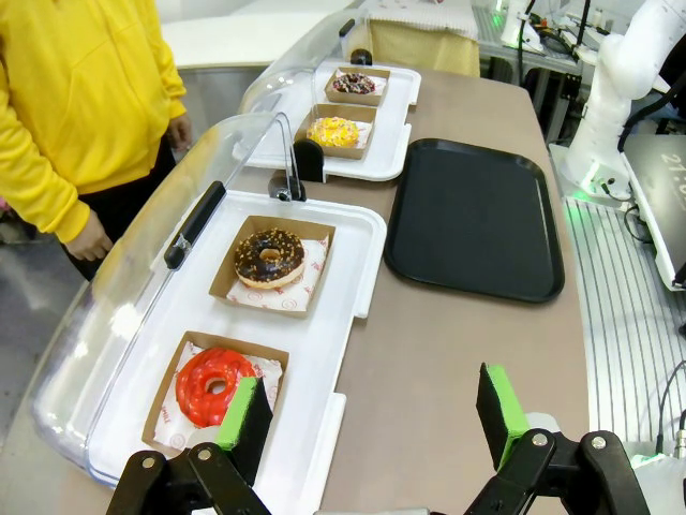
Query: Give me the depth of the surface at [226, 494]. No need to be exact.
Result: 8 cm
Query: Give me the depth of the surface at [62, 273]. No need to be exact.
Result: 167 cm
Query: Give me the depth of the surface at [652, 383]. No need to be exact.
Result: 53 cm
